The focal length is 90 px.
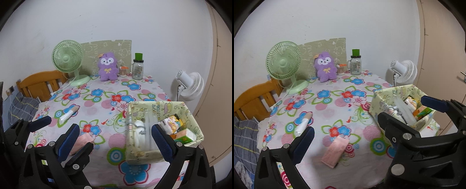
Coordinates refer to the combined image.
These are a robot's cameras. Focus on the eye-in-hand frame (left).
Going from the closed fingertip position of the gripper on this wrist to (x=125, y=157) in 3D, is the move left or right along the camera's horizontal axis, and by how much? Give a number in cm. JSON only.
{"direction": "right", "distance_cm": 2.7}

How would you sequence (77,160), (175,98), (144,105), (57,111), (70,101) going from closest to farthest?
(77,160)
(144,105)
(57,111)
(70,101)
(175,98)

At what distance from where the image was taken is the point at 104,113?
1.191 ft

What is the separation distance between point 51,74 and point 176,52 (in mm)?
1180

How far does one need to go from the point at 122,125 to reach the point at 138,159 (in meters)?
0.185

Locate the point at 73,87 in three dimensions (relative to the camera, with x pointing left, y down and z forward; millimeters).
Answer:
(291, -80, 567)

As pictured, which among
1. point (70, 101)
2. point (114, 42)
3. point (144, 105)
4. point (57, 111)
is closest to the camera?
point (144, 105)

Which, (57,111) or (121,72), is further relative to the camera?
(121,72)

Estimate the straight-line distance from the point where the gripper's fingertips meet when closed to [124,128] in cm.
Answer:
18.3

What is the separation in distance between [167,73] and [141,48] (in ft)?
1.156

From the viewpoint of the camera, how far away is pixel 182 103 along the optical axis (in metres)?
0.238

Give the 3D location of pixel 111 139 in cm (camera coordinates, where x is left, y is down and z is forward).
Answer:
(1.1, 12.6, 26.6)

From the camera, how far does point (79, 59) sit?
47.3 centimetres

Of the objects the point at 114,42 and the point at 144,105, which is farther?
the point at 114,42

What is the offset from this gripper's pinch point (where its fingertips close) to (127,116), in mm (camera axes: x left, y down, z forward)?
(-32, 11, 109)

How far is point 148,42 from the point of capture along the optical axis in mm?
574

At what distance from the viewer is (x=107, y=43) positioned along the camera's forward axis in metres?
0.591

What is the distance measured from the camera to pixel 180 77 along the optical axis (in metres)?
0.572

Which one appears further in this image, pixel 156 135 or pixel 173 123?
pixel 173 123

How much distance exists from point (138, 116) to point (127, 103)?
13.8cm

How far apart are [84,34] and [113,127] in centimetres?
68.9

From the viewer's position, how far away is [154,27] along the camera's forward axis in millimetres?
488

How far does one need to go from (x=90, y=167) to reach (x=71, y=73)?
766 millimetres

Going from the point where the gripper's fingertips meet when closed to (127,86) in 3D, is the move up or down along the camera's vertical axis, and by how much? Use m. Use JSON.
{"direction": "up", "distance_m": 0.119}

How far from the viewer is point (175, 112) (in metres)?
0.259

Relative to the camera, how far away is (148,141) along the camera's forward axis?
16.9 centimetres

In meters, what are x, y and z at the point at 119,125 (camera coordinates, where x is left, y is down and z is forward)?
(-0.016, 0.093, 0.308)
